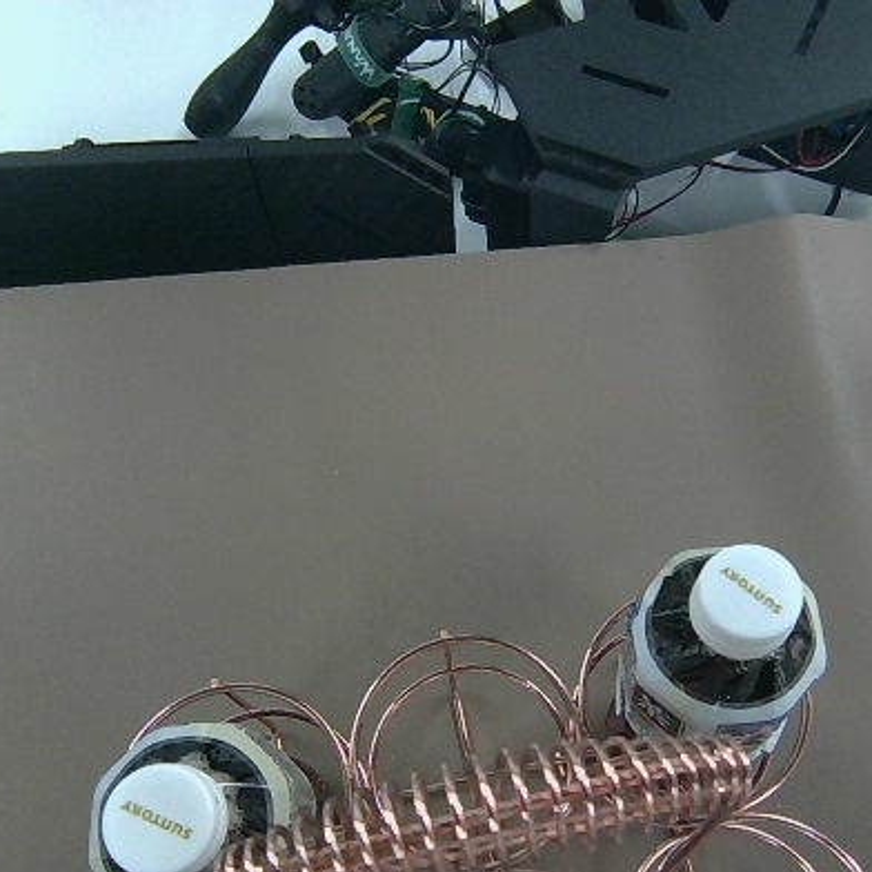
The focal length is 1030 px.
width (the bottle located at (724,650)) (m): 0.062
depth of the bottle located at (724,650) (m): 0.298
